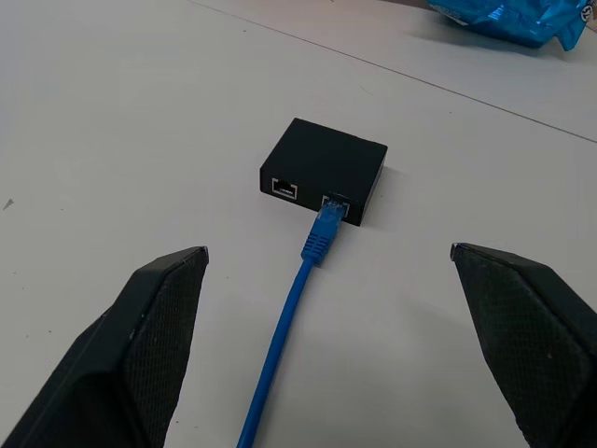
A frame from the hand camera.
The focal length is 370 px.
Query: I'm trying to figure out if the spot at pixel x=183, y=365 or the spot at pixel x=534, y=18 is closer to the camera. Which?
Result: spot at pixel x=183, y=365
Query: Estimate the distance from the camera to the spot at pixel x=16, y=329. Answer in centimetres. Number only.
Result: 14.9
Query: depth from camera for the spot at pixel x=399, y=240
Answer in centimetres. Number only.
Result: 18.1
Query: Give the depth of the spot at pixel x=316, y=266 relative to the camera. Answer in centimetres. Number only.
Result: 16.9
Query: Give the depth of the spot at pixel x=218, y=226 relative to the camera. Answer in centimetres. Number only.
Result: 18.5
